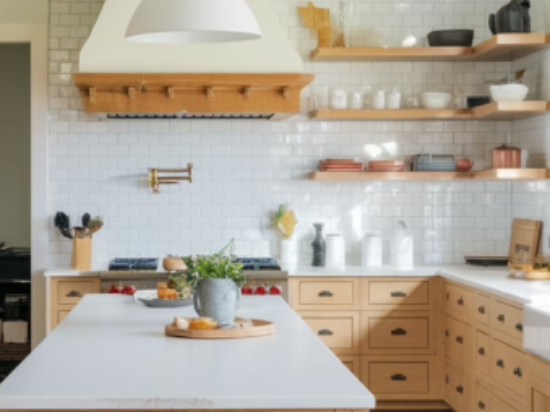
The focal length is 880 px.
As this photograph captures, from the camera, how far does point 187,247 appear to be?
6.59m

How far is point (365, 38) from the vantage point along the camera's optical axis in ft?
21.8

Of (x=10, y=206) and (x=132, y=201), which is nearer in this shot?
(x=132, y=201)

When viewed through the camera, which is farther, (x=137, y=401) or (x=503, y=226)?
(x=503, y=226)

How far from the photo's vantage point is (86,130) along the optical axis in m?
6.46

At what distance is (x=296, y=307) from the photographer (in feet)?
20.1

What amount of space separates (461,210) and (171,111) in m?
2.40

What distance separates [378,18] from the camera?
22.0ft

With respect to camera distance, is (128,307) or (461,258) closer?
(128,307)

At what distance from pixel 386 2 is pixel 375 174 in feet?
4.37

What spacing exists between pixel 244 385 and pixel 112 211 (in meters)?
4.04

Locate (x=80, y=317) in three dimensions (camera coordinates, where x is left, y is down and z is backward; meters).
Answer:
(0.91, 0.52, -4.07)

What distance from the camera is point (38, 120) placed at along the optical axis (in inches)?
251

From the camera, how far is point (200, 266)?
3.64 meters

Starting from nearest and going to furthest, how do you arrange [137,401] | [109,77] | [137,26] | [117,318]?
[137,401], [137,26], [117,318], [109,77]

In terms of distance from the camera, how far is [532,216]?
21.3 ft

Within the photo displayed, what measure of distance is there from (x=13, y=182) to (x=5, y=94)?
80 centimetres

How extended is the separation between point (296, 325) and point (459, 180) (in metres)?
3.25

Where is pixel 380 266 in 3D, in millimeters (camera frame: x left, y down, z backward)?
(-751, 436, -6448)

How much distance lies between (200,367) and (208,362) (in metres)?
0.09

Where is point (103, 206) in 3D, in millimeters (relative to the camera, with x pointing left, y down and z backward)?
(1289, 7, -6498)

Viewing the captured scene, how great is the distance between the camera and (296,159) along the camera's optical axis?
668 centimetres

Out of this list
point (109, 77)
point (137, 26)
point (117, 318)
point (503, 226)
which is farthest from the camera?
point (503, 226)
